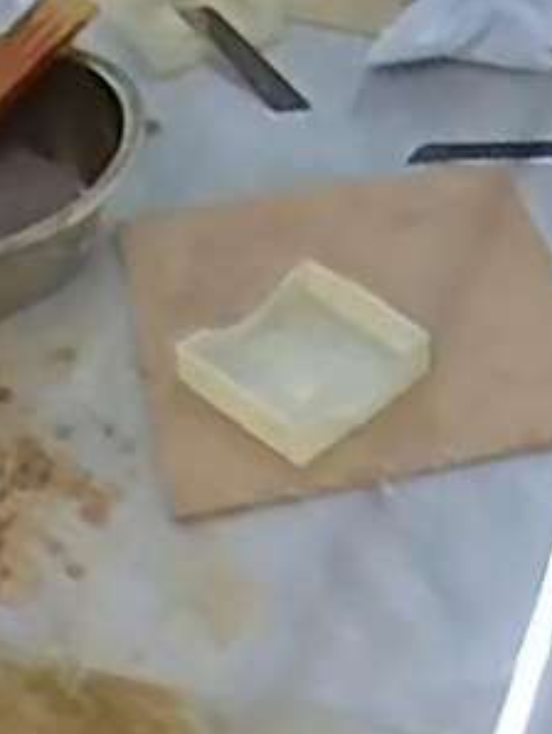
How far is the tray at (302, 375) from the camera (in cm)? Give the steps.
Opposite edges: (222, 414), (381, 298)
Real span ≈ 7.7 cm
Apparent span = √((381 - 222)² + (414 - 298)²) = 197 px
Focal length ≈ 1590 px
Depth = focal length × real span / apparent span = 1590 × 7.7 / 197 = 62.1 cm
